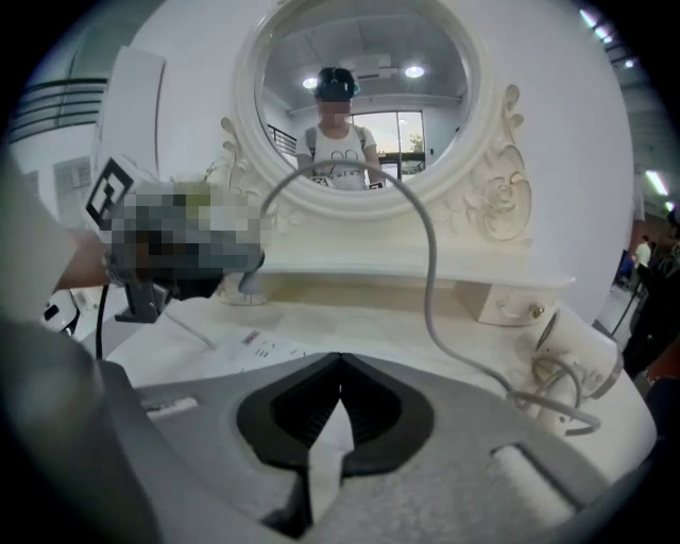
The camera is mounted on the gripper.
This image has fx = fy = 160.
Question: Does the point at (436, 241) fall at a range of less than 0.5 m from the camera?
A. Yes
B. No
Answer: A

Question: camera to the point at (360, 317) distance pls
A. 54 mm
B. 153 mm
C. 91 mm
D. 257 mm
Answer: D

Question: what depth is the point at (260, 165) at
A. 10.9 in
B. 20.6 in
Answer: A

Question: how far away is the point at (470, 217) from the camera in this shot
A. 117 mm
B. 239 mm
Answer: B

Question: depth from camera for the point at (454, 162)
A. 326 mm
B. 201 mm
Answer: B

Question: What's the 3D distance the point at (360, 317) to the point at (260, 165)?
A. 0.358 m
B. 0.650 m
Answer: A

